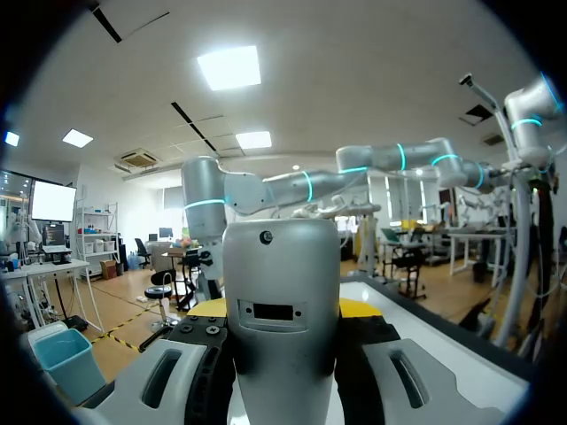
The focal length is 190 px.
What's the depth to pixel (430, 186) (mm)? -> 4107 millimetres
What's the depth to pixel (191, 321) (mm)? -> 71 millimetres
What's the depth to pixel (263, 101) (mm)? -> 2121 millimetres
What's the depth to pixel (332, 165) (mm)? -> 4486 millimetres
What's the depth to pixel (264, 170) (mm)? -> 4684 millimetres
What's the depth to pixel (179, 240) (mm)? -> 2016 millimetres
